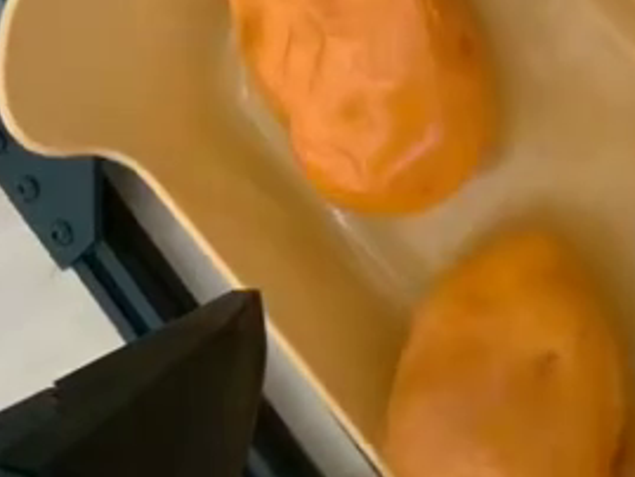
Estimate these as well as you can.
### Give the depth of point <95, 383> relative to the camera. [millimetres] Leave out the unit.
82

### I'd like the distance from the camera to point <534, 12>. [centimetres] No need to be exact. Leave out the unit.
21

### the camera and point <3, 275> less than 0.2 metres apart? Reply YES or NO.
NO

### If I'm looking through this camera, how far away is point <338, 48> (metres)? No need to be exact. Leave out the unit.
0.18

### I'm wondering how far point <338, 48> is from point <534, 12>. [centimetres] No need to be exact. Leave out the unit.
7

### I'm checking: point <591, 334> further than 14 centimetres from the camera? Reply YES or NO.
YES

